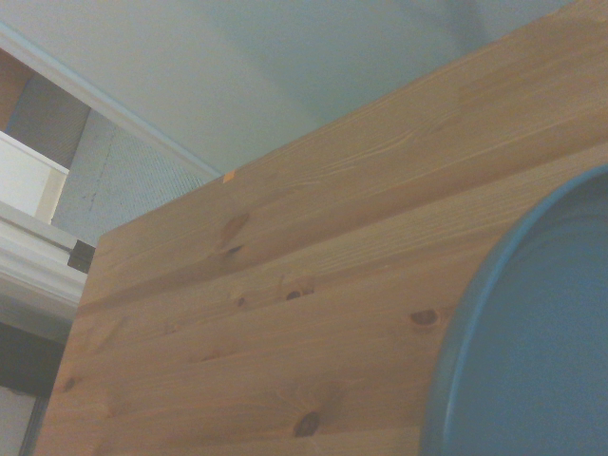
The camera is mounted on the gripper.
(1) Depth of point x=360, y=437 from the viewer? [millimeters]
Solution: 462 millimeters
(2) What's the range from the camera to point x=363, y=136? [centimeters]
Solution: 63.2 centimeters
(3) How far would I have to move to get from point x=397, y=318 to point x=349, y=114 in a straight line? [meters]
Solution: 0.277 meters
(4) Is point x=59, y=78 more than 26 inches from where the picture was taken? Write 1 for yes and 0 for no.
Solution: 1
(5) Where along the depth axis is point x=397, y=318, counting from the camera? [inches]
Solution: 19.3 inches
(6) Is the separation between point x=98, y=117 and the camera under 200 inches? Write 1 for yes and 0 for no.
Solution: 1
